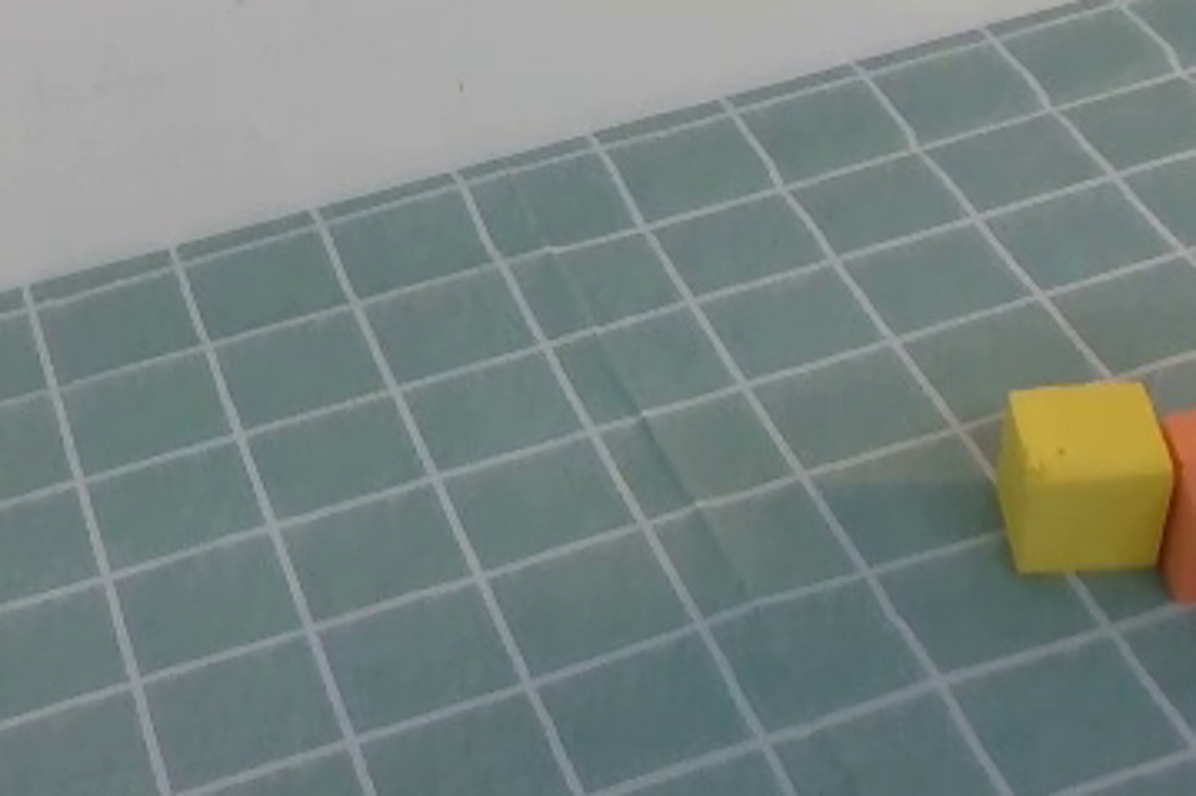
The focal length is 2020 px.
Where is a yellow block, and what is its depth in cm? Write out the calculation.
Pixel: (1087, 467)
Opposite edges: (1086, 384), (1086, 567)
Apparent size = 567 - 384 = 183 px
True size ≈ 4.8 cm
Depth = focal length × true size / apparent size = 2020 × 4.8 / 183 = 53.0 cm
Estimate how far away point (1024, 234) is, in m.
0.64
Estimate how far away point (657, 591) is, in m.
0.54
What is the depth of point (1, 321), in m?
0.64
